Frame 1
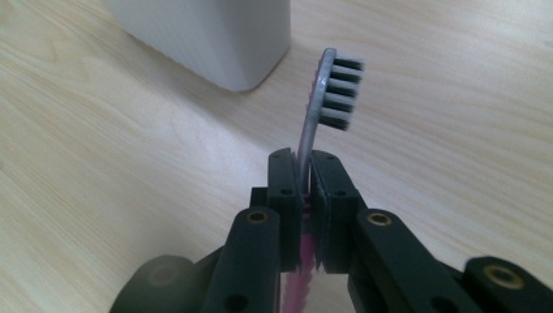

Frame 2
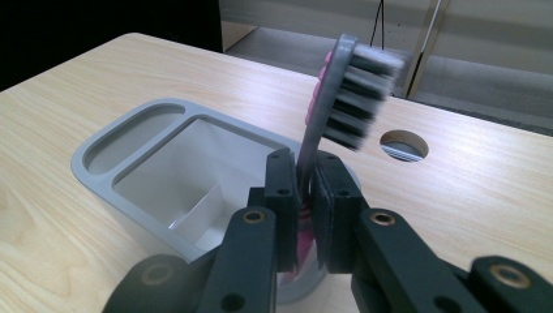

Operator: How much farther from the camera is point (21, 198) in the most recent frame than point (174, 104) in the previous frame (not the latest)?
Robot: 3in
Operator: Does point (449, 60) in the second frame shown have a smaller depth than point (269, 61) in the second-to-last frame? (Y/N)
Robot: N
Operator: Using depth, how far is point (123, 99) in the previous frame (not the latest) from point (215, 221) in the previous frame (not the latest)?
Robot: Roughly 5in
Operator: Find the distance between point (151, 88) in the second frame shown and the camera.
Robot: Roughly 16in
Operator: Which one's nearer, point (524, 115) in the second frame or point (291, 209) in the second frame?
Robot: Point (291, 209) in the second frame
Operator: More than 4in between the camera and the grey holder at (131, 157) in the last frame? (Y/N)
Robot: Y
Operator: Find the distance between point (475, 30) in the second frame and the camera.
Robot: Roughly 45in
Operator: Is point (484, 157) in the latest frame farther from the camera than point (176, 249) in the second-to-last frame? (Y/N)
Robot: Y
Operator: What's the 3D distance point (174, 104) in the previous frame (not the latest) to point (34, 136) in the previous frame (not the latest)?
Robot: Roughly 4in
